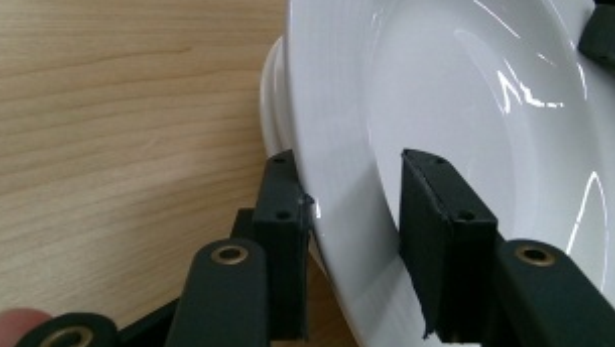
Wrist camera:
The depth at the spot at pixel [174, 19] is 22.1 cm.
The nearer to the camera, of the spot at pixel [511, 57] and the spot at pixel [414, 140], is the spot at pixel [414, 140].
The spot at pixel [345, 118] lies at roughly 9.6 cm from the camera.
The estimated depth of the spot at pixel [476, 21] from the camera is 19.1 cm.
